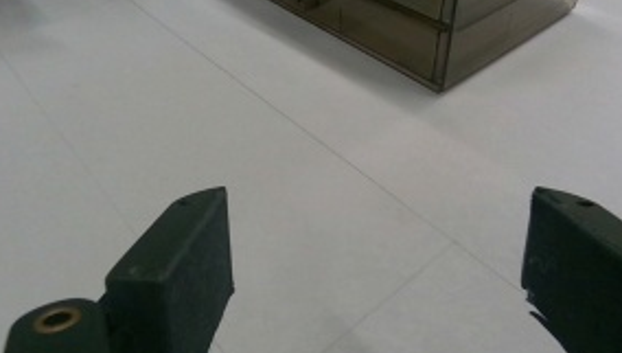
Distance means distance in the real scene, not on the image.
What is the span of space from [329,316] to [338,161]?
78 mm

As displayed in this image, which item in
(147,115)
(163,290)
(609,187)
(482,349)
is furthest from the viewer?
(147,115)

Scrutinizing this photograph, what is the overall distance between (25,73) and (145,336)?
0.914 feet

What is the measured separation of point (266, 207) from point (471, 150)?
98 millimetres

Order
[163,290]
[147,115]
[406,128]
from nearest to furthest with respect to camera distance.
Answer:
[163,290] < [406,128] < [147,115]

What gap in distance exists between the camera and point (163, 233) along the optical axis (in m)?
0.081

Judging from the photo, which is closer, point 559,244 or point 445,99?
point 559,244

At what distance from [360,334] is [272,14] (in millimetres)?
234

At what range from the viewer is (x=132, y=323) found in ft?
0.226

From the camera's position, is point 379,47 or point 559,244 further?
point 379,47

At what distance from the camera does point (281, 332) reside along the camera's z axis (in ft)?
0.530

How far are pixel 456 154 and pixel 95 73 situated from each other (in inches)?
8.33

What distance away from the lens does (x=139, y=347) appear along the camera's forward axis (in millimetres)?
70

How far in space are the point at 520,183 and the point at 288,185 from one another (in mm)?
101

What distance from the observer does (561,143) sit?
216mm

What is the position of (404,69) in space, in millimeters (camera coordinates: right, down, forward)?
(51, -59, 261)

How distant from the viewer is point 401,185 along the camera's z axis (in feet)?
0.673

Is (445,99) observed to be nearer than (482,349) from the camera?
No

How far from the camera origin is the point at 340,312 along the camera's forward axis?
0.165 meters

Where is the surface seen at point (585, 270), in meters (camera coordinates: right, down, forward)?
(0.047, 0.016, 0.079)

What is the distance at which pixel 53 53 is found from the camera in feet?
1.003

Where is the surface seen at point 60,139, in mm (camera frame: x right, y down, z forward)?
(-126, -19, 245)

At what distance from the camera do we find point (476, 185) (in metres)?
0.202
